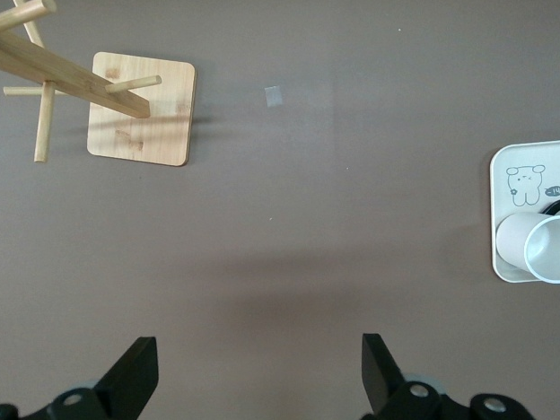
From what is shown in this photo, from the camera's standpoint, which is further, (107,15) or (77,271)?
(77,271)

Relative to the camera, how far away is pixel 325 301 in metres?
0.573

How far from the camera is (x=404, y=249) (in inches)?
21.99

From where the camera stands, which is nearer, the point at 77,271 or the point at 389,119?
the point at 389,119

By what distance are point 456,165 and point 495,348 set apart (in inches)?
12.34

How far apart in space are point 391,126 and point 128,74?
0.419 m

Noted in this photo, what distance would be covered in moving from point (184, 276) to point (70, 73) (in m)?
0.343

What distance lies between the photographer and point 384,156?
1.787ft

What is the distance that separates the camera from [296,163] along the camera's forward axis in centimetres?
55.2

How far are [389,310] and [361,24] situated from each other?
0.453m

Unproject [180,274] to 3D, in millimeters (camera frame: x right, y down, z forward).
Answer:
(-165, 107, 579)

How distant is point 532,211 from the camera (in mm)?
544

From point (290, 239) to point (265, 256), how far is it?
50 millimetres

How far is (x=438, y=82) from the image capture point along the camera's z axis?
53.0cm

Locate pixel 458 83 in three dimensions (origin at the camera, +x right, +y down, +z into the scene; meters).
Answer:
(0.274, -0.194, 0.529)

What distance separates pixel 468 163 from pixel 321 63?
279mm

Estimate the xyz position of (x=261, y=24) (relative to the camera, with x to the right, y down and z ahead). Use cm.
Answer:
(-2.8, -28.4, 53.2)

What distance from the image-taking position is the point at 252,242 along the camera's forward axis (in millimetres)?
568

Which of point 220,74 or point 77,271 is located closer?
point 220,74

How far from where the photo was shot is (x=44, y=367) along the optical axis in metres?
0.607

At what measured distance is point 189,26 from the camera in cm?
53.7
